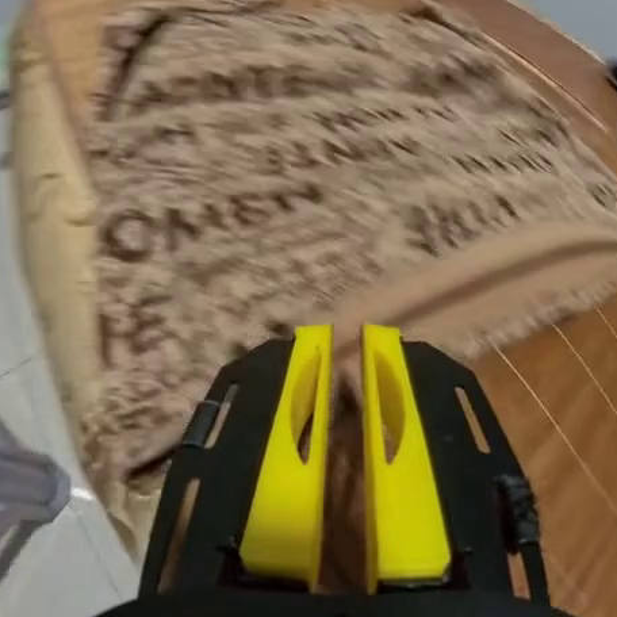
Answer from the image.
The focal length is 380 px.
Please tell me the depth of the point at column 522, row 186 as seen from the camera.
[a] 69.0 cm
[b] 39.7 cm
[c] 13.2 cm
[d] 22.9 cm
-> b
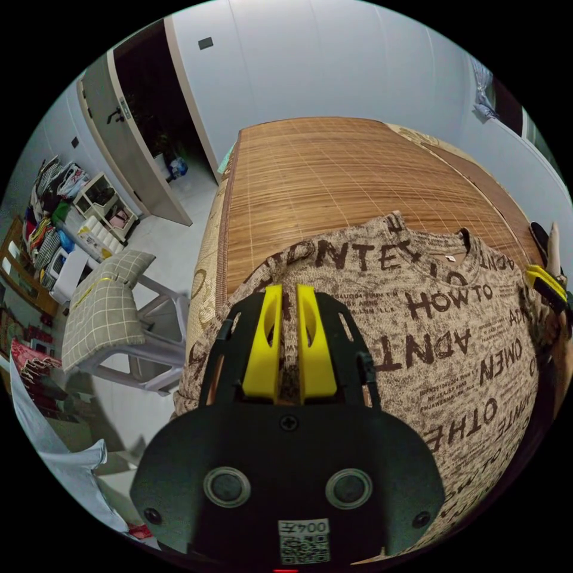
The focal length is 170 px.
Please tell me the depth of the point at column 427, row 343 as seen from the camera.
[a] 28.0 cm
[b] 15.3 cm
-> b
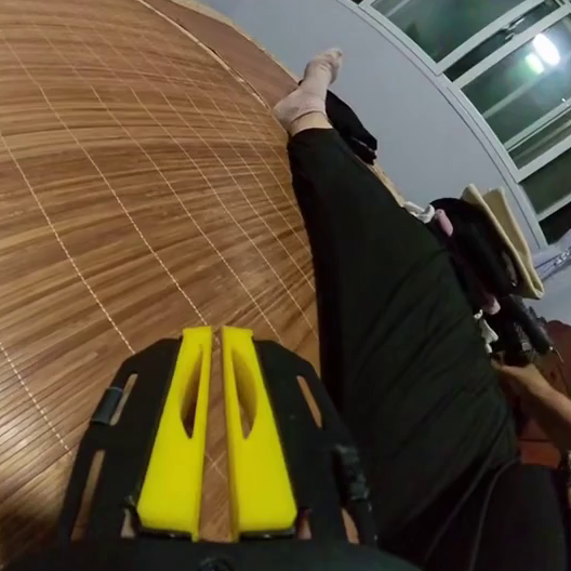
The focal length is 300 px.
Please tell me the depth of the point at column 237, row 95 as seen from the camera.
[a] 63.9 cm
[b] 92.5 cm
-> a
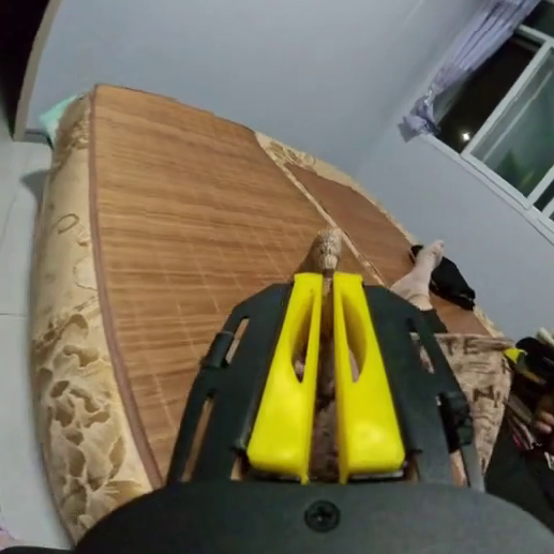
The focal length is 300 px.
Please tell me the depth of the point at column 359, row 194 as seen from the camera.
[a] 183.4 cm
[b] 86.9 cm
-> a
